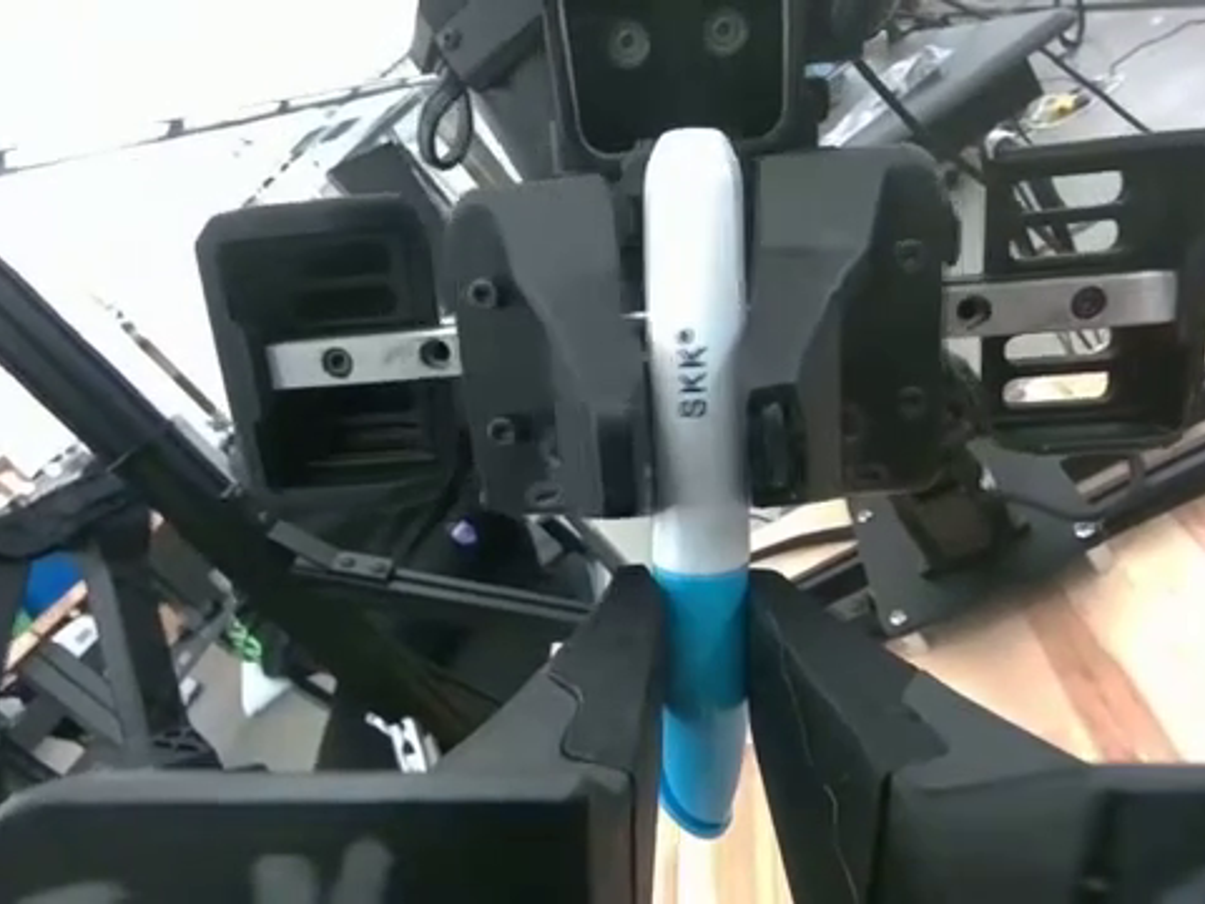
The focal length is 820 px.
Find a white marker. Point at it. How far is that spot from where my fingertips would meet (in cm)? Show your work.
Where the fingertips would meet: at (700, 595), depth ≈ 10.9 cm
White marker: at (696, 174), depth ≈ 9.5 cm
Forward = object depth - fingertip depth = 9.5 - 10.9 = -1.4 cm
Right of the fingertips ≈ -0.2 cm
Down from the fingertips ≈ -5.1 cm
Distance = √(forward² + right² + down²) = √((-1.4)² + (-0.2)² + (-5.1)²) = 5.3 cm
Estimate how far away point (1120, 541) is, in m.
0.426
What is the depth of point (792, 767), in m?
0.084
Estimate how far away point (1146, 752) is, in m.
0.336
